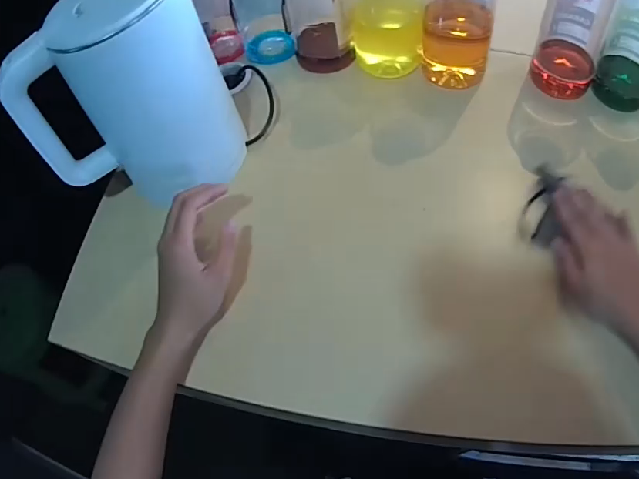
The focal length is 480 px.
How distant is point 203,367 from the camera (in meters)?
0.423

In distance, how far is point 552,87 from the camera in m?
0.518

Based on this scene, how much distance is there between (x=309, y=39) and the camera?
56.0cm

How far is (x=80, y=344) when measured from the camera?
17.39 inches

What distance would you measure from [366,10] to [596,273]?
39.6 cm

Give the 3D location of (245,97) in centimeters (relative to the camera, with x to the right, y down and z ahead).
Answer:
(-9.9, -18.2, 59.1)

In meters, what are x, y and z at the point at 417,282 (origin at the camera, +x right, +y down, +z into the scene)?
(0.089, 0.040, 0.427)

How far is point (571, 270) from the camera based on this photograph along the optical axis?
0.393m

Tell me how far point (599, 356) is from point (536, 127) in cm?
27.7

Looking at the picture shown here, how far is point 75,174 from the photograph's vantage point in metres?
0.441

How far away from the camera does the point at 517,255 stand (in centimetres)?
42.4

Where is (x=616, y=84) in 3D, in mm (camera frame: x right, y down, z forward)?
(372, -200, 494)

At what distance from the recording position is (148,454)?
1.150ft

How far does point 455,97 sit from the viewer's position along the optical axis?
53.4 cm

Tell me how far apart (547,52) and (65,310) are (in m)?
0.651

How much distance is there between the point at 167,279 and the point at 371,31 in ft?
1.247
